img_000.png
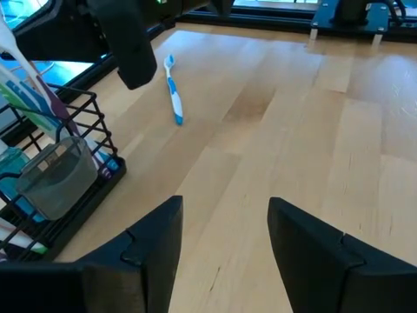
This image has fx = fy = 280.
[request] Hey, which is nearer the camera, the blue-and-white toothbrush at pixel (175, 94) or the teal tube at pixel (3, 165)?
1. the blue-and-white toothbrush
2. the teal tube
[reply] 2
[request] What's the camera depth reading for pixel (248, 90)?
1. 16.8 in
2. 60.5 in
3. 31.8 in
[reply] 1
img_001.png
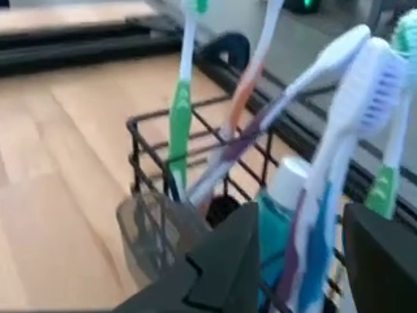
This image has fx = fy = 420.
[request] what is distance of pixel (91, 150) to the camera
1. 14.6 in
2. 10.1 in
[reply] 1
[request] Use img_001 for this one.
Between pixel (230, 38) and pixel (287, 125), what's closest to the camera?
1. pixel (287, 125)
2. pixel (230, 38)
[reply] 1
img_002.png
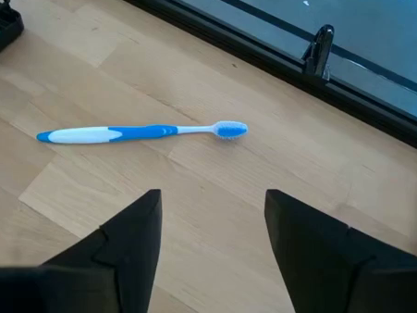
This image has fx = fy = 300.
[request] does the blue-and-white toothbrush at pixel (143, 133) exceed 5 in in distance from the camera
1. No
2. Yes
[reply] 2
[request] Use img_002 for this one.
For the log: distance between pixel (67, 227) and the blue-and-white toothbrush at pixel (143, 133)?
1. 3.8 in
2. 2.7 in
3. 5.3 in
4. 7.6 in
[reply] 1
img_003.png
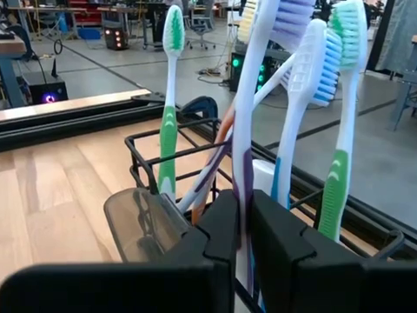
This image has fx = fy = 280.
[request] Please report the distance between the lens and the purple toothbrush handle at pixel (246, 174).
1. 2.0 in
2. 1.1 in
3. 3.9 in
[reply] 3
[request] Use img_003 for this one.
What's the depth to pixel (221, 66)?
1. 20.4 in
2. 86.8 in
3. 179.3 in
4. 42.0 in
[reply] 3
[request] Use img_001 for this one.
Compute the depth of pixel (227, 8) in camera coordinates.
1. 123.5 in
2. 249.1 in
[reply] 1
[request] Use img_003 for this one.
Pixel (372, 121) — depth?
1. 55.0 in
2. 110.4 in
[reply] 2
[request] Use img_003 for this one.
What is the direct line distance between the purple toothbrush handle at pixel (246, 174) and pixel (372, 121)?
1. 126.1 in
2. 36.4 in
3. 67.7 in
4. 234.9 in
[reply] 1
